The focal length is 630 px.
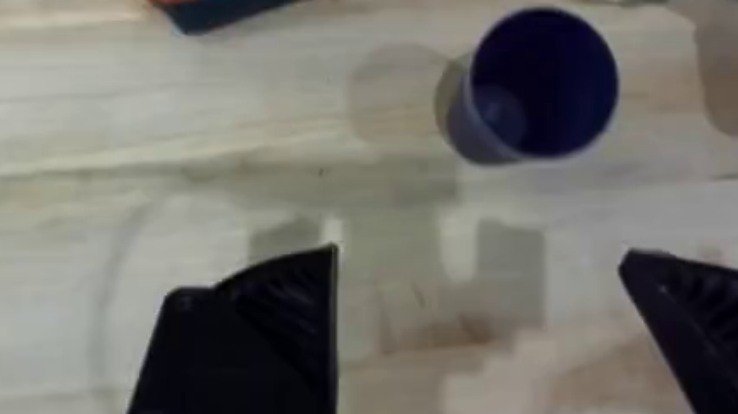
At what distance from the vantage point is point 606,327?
1.367ft

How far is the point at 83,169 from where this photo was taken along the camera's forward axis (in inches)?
15.51

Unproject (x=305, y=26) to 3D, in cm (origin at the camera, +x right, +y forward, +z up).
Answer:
(-4.2, 41.6, 11.9)

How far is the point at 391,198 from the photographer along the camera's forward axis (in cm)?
41.1

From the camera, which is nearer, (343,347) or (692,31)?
(343,347)

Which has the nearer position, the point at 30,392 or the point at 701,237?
the point at 30,392

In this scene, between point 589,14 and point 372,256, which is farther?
point 589,14

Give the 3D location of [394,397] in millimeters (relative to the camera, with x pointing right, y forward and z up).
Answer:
(16, 400, -123)

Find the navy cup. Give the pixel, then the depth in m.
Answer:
(535, 83), 0.388 m

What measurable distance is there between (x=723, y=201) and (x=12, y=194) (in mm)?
465

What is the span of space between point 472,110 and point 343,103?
0.386ft

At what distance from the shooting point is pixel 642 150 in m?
0.430

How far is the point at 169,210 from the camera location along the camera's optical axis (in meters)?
0.397

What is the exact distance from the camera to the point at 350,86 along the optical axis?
1.361 feet

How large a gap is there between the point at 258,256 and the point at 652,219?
0.859ft

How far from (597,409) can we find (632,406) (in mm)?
23

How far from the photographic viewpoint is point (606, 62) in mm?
325

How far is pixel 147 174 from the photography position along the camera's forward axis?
39.7 cm
